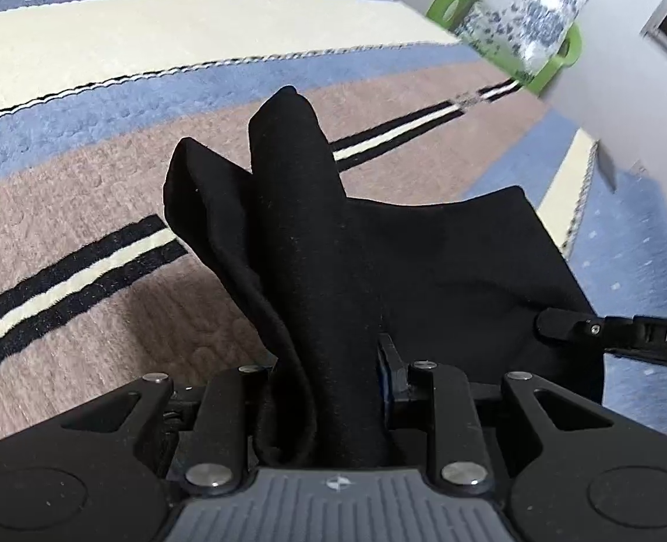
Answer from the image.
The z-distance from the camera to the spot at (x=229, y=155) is 35 centimetres.
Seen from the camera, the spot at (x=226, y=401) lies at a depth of 9 centimetres.
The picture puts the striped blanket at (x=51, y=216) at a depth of 24 centimetres.
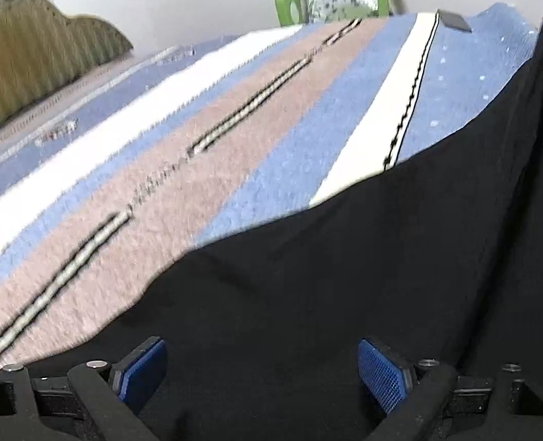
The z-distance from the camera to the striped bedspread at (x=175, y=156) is 50 centimetres.
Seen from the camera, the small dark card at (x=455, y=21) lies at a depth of 87 centimetres.
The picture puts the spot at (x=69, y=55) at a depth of 169 centimetres.
